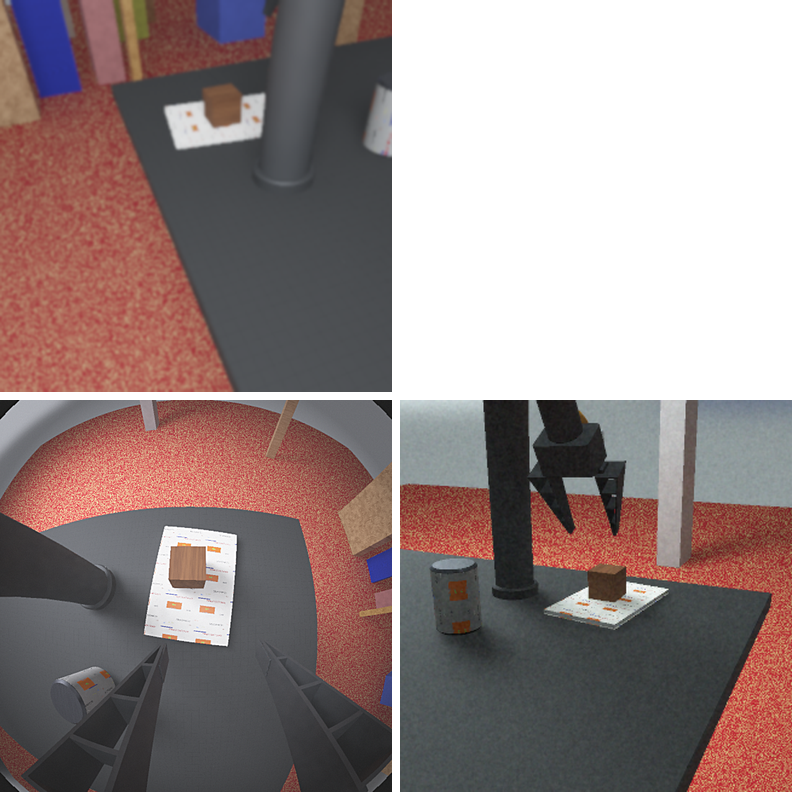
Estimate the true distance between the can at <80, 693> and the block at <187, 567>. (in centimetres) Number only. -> 23.8
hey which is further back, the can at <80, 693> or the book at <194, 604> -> book
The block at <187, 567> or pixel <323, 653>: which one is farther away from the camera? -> pixel <323, 653>
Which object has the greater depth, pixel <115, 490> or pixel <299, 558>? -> pixel <115, 490>
